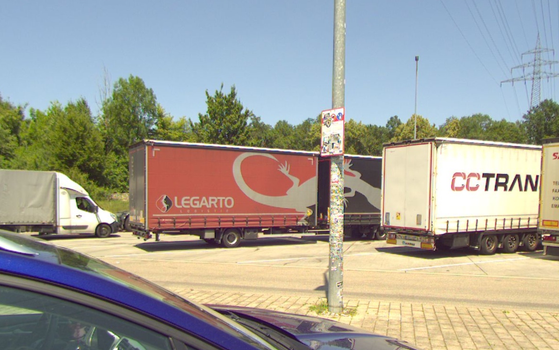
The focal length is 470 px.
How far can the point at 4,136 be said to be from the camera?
40656mm

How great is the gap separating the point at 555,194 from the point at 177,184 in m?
13.4

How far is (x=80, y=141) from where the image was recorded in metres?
37.6

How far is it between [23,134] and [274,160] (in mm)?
33141

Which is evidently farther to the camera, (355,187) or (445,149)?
(355,187)

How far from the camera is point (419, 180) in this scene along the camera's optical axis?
1631 centimetres

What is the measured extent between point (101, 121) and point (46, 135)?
7.92 m

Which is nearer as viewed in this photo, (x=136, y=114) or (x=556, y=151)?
(x=556, y=151)

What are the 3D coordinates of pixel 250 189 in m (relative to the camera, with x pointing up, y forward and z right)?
(-0.62, 19.48, -1.24)

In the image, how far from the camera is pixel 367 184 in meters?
22.8

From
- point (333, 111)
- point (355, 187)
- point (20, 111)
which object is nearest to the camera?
point (333, 111)

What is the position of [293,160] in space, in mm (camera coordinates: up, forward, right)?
(573, 20703, 625)

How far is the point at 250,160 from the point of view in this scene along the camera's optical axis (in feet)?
64.3

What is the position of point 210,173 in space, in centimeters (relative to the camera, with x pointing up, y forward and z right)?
(5, 1860, -275)

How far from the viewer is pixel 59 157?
36924mm

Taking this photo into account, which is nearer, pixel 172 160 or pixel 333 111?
pixel 333 111

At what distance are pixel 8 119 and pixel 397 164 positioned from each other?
134 ft

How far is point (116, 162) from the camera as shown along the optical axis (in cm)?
4277

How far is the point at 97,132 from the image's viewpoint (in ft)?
150

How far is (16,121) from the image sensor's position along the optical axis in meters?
45.2

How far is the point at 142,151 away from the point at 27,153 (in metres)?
26.8

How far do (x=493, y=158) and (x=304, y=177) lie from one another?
7665 millimetres

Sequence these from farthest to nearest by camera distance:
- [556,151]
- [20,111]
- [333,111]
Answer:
[20,111] > [556,151] > [333,111]
